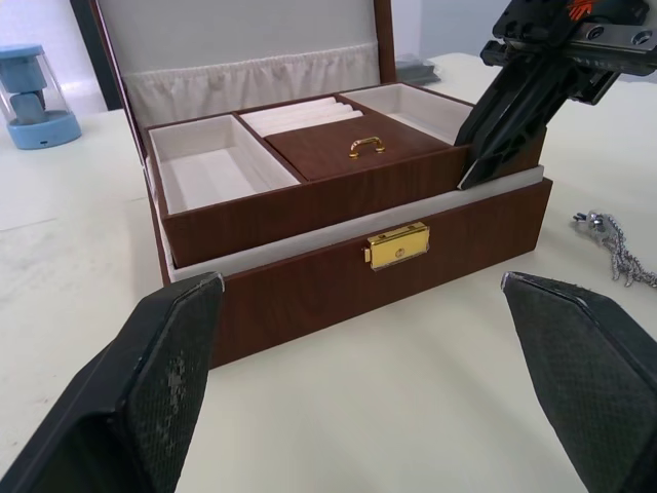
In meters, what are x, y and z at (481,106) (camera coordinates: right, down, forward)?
(0.084, -0.075, 0.218)

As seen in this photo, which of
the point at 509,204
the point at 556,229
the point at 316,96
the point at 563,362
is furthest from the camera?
the point at 316,96

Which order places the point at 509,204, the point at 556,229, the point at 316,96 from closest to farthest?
the point at 509,204
the point at 556,229
the point at 316,96

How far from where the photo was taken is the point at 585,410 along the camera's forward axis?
0.070 m

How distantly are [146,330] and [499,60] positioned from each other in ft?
0.765

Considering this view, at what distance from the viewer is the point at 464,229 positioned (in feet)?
0.762

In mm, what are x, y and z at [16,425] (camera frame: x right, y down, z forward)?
(-139, 81, 181)

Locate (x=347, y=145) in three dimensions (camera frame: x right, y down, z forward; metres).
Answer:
(0.012, -0.058, 0.239)

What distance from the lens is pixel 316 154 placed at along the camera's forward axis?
0.229m

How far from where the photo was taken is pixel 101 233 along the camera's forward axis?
32.5 cm

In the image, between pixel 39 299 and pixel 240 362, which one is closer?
pixel 240 362

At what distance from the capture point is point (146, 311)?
0.236 ft

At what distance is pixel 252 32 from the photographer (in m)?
0.328

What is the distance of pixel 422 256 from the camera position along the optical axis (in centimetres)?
22.7

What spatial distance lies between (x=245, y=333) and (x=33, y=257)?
20.9cm

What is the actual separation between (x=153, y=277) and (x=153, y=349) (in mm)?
226

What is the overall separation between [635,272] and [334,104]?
24.0 cm

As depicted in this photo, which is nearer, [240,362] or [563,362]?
[563,362]

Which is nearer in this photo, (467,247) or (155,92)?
(467,247)

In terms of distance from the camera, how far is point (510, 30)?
206 mm

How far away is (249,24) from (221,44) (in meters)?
0.029

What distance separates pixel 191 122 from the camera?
1.005 feet

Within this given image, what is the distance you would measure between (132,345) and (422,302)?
0.191 meters
